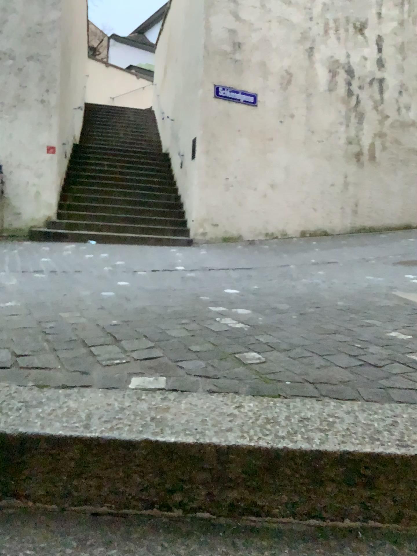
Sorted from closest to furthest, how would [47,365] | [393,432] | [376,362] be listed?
[393,432] < [47,365] < [376,362]

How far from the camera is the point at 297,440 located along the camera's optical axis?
3.39 feet

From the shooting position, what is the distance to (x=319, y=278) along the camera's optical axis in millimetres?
3805

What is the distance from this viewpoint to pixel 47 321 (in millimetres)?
1871

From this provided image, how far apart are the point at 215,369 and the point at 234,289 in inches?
65.4

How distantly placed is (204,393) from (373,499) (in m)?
0.48

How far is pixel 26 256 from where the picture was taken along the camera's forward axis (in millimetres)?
4691

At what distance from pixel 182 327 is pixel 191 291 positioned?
3.28ft

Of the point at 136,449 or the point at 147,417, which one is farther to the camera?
the point at 147,417

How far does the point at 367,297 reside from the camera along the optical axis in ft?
9.66

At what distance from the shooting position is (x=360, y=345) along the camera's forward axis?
184cm

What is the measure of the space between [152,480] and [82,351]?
0.61 meters

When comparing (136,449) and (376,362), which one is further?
(376,362)

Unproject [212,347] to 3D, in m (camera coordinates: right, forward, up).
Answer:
(0.02, 1.66, -0.27)

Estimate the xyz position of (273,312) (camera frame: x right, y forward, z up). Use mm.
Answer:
(334, 2357, -207)

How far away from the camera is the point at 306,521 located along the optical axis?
1.02 m

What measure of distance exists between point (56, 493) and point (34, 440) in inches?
4.9

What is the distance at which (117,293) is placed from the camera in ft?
8.69

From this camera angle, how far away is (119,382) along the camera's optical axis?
1309 mm

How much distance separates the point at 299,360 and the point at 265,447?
2.02ft

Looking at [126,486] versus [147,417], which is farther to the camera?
[147,417]

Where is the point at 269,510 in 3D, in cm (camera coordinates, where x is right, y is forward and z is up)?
(14, 103, -53)

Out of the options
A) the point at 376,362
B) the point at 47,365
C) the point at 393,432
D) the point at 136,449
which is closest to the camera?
the point at 136,449
